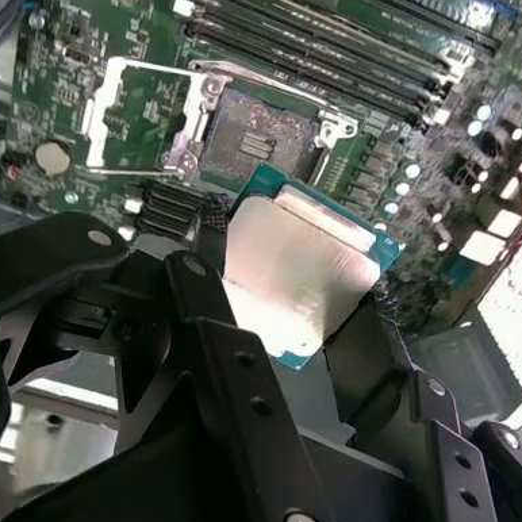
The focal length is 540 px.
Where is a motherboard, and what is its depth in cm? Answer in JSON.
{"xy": [395, 99], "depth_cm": 30.2}
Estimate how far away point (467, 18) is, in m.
0.276
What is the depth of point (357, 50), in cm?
28.8
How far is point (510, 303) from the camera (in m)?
0.310
